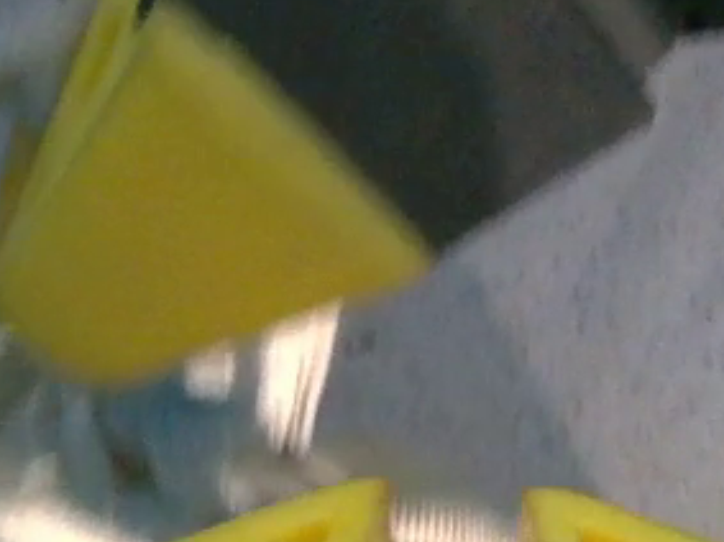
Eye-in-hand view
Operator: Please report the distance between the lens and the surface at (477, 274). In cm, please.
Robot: 29.7 cm
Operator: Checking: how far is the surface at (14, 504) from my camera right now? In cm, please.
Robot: 16.9 cm
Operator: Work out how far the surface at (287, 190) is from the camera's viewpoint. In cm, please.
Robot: 8.8 cm
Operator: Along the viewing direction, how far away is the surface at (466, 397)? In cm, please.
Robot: 26.9 cm
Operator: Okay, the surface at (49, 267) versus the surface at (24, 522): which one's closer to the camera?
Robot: the surface at (49, 267)
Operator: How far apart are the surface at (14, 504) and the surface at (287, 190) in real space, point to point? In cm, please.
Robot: 10.5 cm
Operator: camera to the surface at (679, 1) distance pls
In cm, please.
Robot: 11.3 cm
